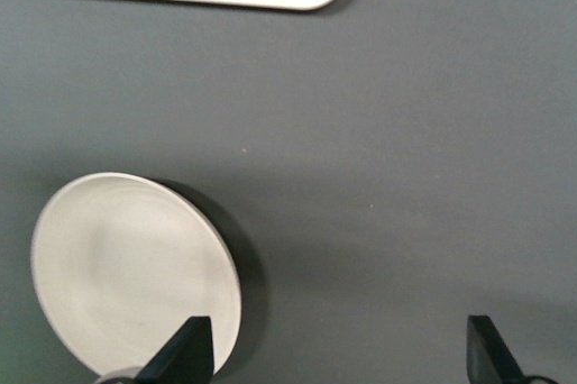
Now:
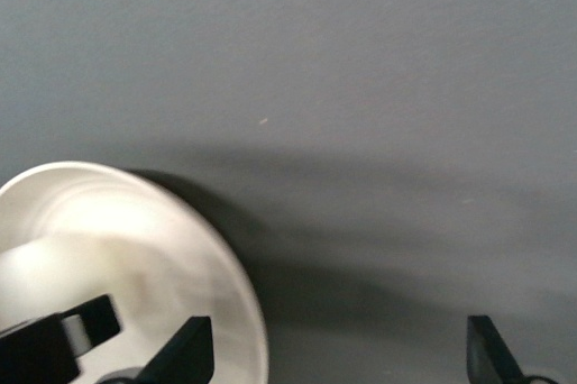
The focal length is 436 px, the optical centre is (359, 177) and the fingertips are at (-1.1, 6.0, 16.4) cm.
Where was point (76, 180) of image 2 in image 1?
[117, 184]
